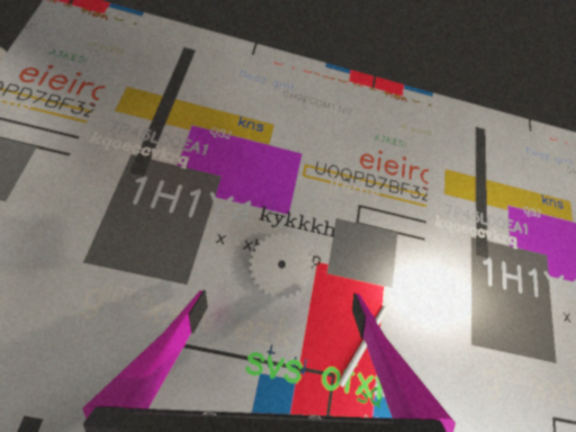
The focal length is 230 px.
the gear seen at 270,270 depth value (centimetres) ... 18.1
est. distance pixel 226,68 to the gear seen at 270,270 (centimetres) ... 22.1
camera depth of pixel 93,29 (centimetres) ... 24.0
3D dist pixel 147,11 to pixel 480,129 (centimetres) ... 150.2
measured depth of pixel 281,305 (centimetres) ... 19.5
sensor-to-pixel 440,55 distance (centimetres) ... 124.1
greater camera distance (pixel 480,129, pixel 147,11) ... pixel 147,11
